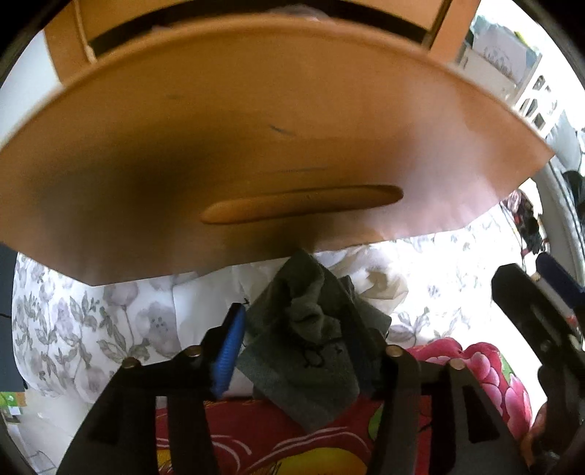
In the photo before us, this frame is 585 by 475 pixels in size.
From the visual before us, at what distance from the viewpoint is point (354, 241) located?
15.9 centimetres

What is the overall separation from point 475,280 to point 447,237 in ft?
0.340

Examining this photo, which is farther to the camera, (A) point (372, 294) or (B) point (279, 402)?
(A) point (372, 294)

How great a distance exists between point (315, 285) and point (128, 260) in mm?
117

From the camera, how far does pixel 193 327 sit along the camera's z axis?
0.749ft

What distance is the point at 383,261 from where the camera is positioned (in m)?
0.161

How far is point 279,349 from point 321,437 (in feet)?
0.219

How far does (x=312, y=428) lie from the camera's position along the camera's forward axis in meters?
0.104

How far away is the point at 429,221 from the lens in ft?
0.495

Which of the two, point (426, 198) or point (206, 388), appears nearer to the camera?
point (206, 388)

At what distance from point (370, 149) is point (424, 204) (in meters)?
0.074

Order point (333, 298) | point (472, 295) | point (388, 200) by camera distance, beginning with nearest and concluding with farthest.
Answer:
point (388, 200) < point (333, 298) < point (472, 295)

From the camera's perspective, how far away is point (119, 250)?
9.6 centimetres

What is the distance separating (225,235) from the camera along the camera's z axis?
0.111m

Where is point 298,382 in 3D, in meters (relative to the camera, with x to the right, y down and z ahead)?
(0.004, 0.086, 0.130)

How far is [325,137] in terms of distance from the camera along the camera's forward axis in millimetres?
63

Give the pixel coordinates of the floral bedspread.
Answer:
[91, 322]

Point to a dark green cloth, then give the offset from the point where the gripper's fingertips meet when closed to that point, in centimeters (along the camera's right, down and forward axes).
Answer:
(311, 329), offset (1.2, 1.0, -0.7)

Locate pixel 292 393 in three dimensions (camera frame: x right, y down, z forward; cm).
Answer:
(0.1, 9.3, 12.6)
